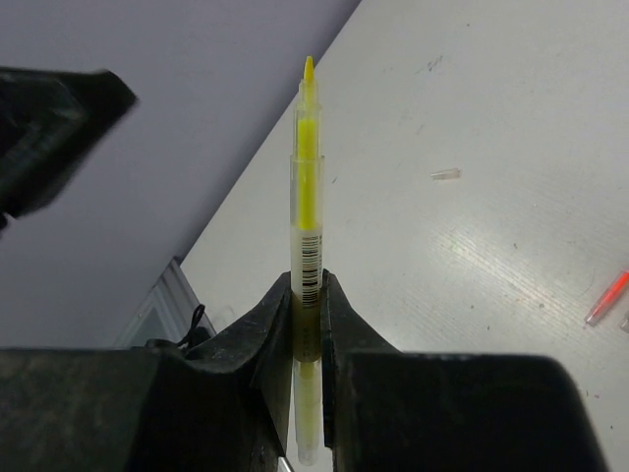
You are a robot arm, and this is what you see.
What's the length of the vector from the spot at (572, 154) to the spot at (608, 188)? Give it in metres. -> About 0.050m
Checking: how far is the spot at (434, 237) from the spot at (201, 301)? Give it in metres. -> About 0.430m
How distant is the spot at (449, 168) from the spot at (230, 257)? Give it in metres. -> About 0.394m
